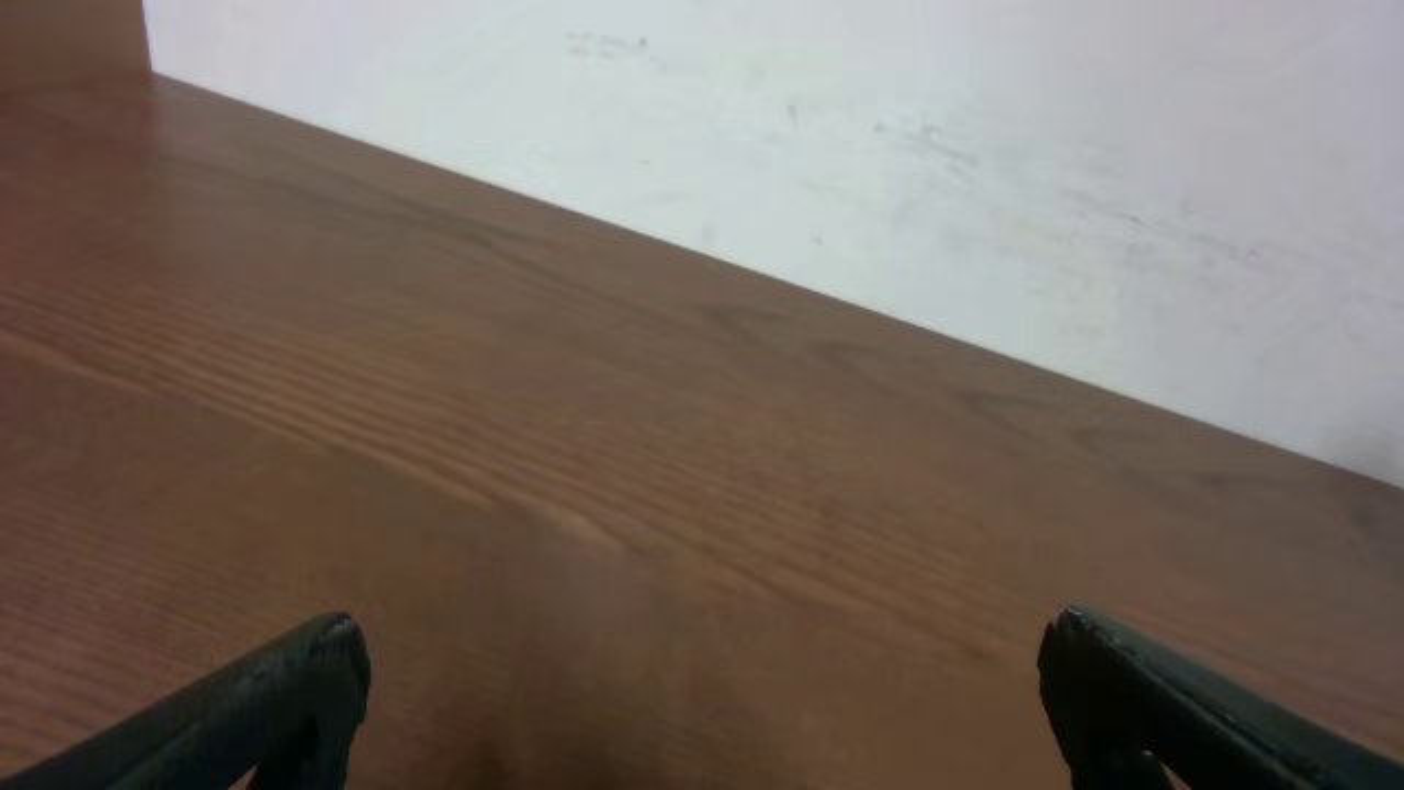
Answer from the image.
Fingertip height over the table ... 0.160 m
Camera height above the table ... 0.240 m
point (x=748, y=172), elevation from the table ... 0.078 m
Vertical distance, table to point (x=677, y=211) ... 0.030 m
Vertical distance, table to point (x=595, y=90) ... 0.101 m
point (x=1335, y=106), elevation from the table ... 0.248 m
